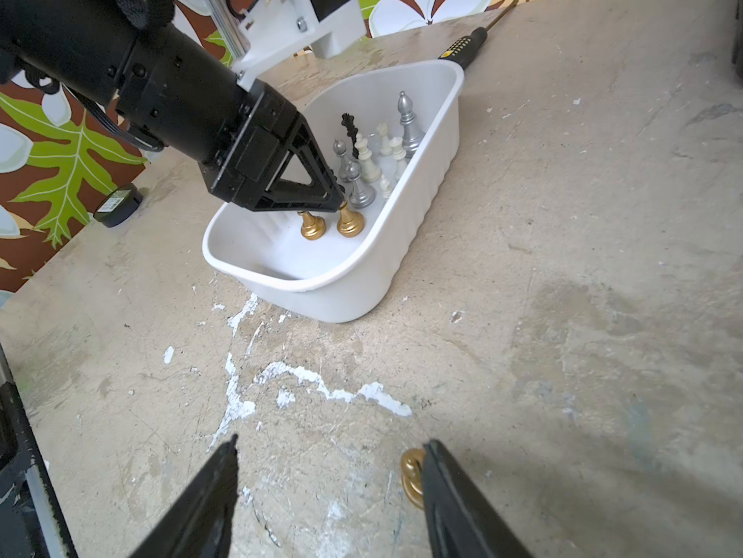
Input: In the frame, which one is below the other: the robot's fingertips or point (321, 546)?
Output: point (321, 546)
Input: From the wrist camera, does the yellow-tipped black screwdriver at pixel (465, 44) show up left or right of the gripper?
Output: right
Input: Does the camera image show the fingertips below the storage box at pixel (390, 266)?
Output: yes
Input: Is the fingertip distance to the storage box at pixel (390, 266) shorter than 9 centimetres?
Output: no
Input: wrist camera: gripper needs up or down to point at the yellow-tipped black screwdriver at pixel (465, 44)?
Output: up
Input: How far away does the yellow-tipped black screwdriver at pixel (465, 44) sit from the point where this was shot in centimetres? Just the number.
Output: 38.2
